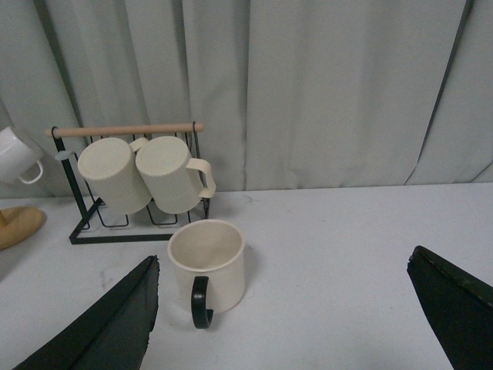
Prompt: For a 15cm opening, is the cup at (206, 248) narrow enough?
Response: Yes.

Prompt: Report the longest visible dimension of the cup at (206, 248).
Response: Roughly 11.9cm.

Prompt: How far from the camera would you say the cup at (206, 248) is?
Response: Roughly 43.6cm.

